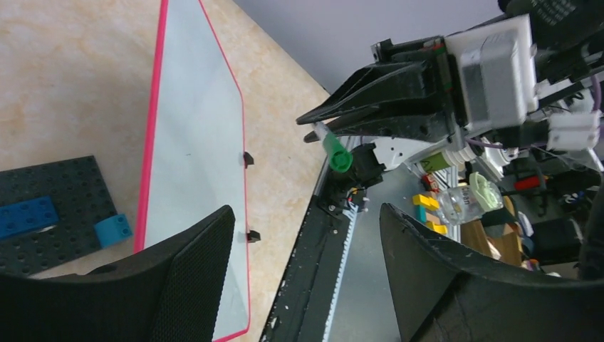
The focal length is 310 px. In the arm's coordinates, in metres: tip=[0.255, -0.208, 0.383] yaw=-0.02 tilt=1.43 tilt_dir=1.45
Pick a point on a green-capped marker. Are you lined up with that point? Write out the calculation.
Green-capped marker: at (340, 157)
Going straight down, the gripper lands at: (146, 297)
Error right in the picture ≈ 0.022 m
Error up in the picture ≈ 0.038 m
Picture right, in the arm's axes = (cos(yaw), sin(yaw)) = (cos(-0.02), sin(-0.02)) = (1.000, -0.020)
Picture up, in the arm's axes = (-sin(yaw), cos(yaw)) = (0.020, 1.000)
Move = error right * picture right + error up * picture up = 0.022 * (1.000, -0.020) + 0.038 * (0.020, 1.000) = (0.023, 0.038) m
New position = tip + move = (0.255, -0.208) + (0.023, 0.038) = (0.278, -0.170) m
Distance to move = sqrt(0.023^2 + 0.038^2) = 0.044 m
Lined up (within 0.02 m)? 0.044 >= 0.02, so no
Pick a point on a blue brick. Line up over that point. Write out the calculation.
Blue brick: at (30, 215)
Going straight down, the gripper lands at: (146, 297)
Error right in the picture ≈ -0.145 m
Error up in the picture ≈ 0.069 m
Picture right, in the arm's axes = (cos(yaw), sin(yaw)) = (cos(-0.02), sin(-0.02)) = (1.000, -0.020)
Picture up, in the arm's axes = (-sin(yaw), cos(yaw)) = (0.020, 1.000)
Move = error right * picture right + error up * picture up = -0.145 * (1.000, -0.020) + 0.069 * (0.020, 1.000) = (-0.144, 0.072) m
New position = tip + move = (0.255, -0.208) + (-0.144, 0.072) = (0.111, -0.136) m
Distance to move = sqrt((-0.144)^2 + 0.072^2) = 0.161 m
Lined up already (within 0.02 m)? 0.161 >= 0.02, so no
